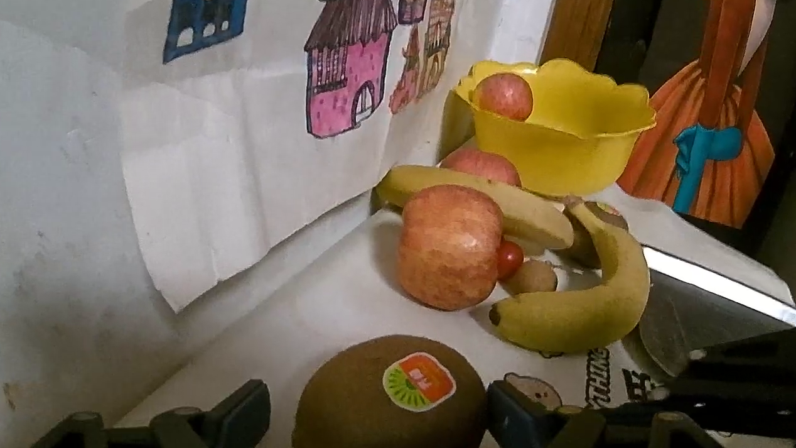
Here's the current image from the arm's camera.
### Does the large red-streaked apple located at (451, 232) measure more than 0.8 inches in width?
Yes.

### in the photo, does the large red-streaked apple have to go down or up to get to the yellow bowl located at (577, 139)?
Up.

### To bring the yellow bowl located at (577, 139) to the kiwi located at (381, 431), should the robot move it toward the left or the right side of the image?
Left.

